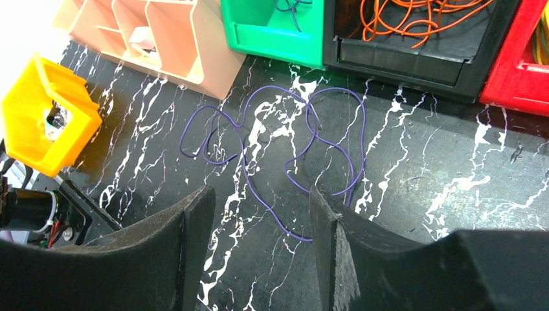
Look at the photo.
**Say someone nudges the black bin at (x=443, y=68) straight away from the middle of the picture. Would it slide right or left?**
right

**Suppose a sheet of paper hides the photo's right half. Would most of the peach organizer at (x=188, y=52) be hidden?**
no

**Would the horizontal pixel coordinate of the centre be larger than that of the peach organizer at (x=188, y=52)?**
yes

